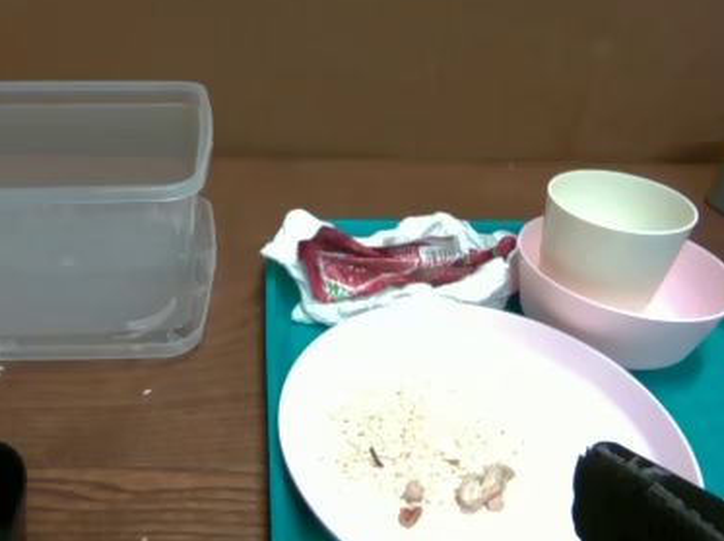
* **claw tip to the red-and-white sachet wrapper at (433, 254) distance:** 32.2 cm
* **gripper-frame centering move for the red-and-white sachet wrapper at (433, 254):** right: 9.8 cm / down: 11.0 cm
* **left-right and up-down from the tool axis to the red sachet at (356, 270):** right: 4.7 cm / down: 11.1 cm
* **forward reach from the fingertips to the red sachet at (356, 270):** 26.9 cm
